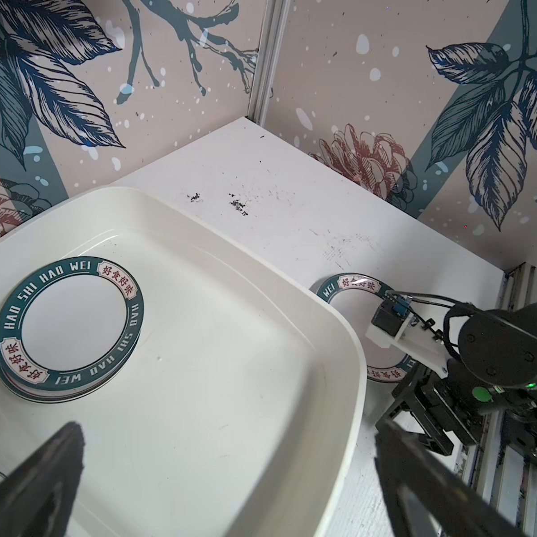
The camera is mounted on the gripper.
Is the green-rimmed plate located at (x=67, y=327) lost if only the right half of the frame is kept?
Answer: yes
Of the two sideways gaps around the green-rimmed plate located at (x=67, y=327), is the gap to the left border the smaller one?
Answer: yes
